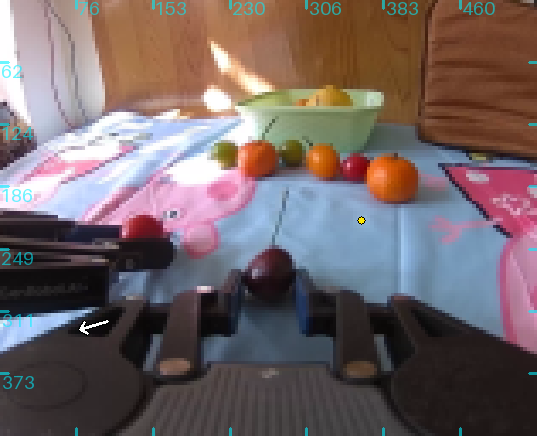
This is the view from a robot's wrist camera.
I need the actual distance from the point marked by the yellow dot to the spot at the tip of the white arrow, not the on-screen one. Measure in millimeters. 192
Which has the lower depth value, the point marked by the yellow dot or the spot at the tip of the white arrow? spot at the tip of the white arrow
